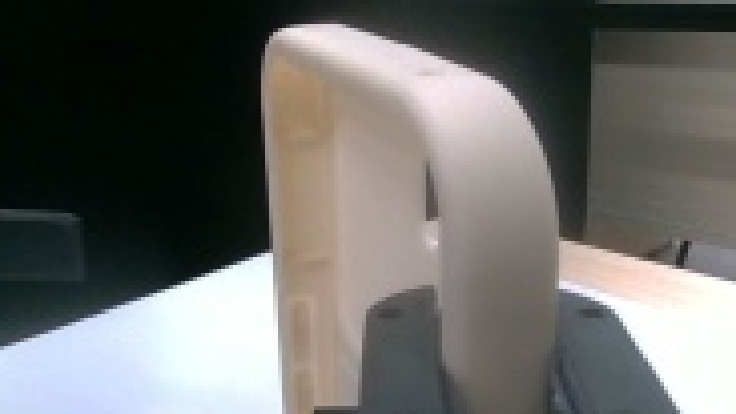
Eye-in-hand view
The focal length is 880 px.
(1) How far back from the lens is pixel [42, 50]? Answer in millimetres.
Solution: 1355 mm
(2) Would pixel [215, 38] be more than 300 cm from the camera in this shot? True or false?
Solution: False
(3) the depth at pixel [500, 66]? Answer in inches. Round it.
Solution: 60 in
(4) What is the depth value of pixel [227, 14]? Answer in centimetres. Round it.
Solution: 155 cm
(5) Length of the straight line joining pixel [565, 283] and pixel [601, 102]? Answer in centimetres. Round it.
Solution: 126 cm
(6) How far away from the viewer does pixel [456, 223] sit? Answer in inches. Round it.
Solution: 3 in
